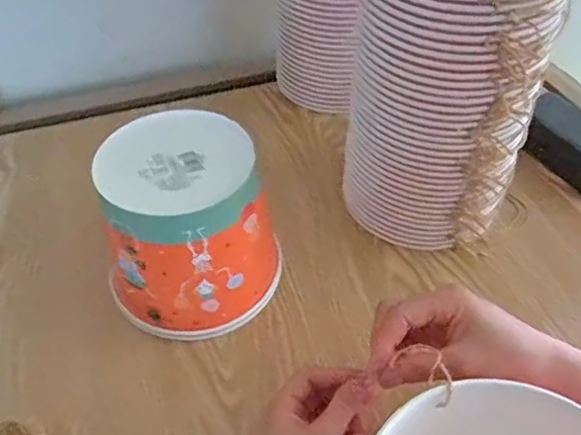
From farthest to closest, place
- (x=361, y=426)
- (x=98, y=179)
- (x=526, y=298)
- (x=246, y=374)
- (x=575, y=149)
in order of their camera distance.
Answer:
(x=575, y=149) > (x=526, y=298) > (x=246, y=374) > (x=98, y=179) > (x=361, y=426)

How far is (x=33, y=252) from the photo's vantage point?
1.927ft

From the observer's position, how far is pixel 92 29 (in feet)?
2.900

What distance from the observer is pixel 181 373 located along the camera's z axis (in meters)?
0.493

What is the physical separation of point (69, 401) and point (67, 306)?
0.102m

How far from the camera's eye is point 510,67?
41.9 centimetres

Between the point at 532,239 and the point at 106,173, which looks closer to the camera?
the point at 106,173

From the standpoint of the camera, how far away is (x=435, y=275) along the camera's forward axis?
0.552 m

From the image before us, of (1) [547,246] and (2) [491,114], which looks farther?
(1) [547,246]

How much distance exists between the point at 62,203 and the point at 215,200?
28.5 centimetres

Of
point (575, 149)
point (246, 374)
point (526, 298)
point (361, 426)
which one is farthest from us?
point (575, 149)

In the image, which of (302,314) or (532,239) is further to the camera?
(532,239)

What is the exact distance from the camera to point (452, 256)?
0.567 meters

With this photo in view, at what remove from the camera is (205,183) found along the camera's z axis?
444mm

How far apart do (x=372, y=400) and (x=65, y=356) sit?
0.901 ft

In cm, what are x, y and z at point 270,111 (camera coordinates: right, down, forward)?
(-2.6, -13.7, 74.3)

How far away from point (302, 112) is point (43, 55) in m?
0.444

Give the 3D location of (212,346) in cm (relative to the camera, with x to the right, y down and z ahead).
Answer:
(-7.0, 11.5, 51.0)

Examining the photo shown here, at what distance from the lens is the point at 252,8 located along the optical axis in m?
0.853

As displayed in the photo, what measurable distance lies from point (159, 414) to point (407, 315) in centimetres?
22.6

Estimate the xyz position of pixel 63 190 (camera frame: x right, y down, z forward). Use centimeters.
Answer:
(-25.7, -3.0, 64.6)

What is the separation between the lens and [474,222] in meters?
0.541

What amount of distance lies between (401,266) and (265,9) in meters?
0.480
